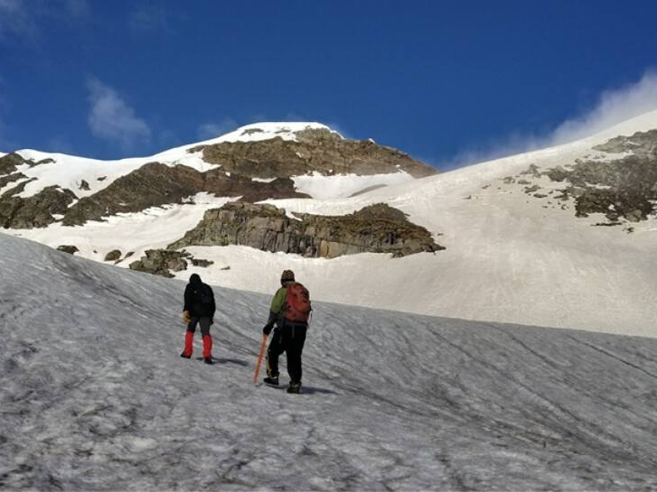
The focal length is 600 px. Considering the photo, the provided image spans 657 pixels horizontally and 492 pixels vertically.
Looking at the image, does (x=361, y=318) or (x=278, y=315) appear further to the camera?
(x=361, y=318)

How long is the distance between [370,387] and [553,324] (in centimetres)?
4377

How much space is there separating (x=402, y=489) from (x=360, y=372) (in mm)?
11193

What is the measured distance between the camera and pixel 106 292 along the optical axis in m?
18.5

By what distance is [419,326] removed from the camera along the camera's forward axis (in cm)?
2634

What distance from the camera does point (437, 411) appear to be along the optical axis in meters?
13.5

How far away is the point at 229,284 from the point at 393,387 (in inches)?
2088

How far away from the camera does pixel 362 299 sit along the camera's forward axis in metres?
64.0

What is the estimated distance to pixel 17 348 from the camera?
10953 mm

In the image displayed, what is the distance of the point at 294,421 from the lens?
9.25 metres

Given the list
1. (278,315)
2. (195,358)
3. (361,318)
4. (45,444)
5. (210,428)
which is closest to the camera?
(45,444)

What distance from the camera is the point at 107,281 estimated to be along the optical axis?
20700mm

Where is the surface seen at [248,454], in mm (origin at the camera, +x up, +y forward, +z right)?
(-2626, 7533, -1002)

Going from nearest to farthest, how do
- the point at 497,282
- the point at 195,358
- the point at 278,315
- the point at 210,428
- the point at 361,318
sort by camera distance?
the point at 210,428 < the point at 278,315 < the point at 195,358 < the point at 361,318 < the point at 497,282

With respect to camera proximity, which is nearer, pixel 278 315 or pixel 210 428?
pixel 210 428

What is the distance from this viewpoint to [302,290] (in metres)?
11.1

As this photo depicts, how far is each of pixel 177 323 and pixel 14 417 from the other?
10158 mm

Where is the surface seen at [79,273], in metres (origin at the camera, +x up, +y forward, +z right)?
(-0.89, 19.56, -8.20)

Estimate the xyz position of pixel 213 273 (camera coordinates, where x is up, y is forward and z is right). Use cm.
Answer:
(-330, 7026, -1350)

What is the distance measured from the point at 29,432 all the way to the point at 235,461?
2.63 metres

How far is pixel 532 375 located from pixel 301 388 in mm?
12647

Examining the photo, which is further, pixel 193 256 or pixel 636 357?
pixel 193 256

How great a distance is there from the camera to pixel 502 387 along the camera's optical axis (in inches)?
769
